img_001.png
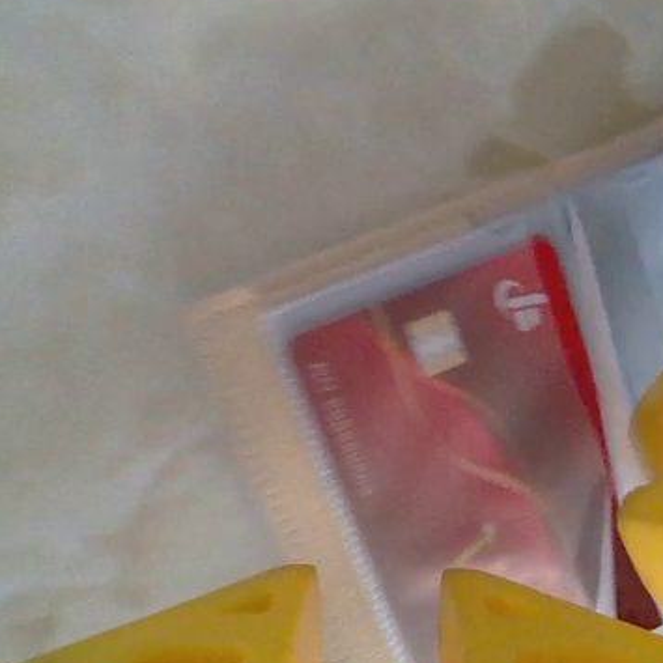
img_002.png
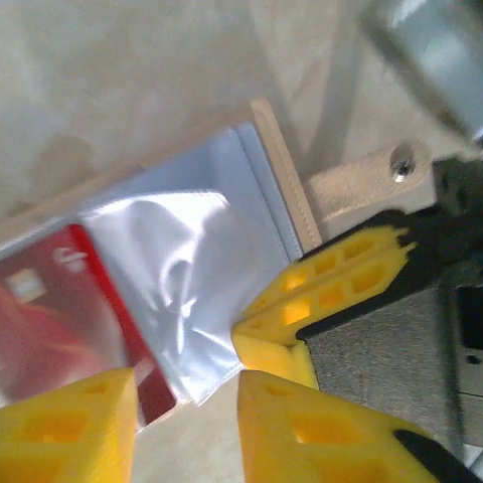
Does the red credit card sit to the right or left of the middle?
Left.
